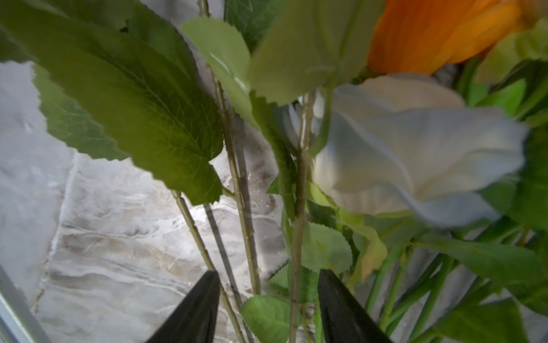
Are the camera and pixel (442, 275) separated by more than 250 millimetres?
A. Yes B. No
B.
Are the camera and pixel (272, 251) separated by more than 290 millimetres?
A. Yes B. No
B.
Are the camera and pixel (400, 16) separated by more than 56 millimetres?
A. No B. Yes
B.
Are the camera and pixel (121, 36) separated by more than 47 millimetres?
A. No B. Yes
B.
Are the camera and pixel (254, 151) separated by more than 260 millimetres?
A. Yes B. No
B.
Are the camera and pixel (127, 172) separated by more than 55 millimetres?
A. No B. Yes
B.
